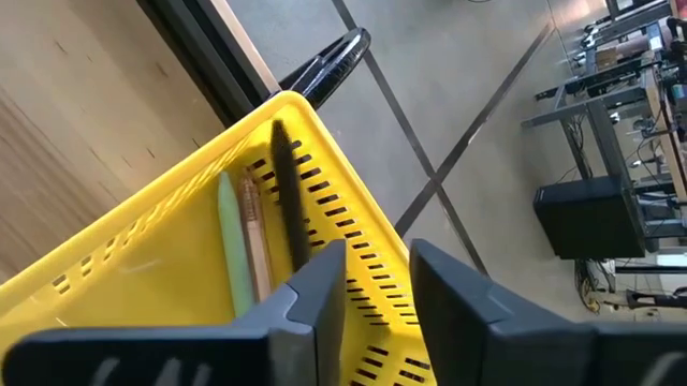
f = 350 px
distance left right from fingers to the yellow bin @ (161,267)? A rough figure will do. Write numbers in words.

nine centimetres left

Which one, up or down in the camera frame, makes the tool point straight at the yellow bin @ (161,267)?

down

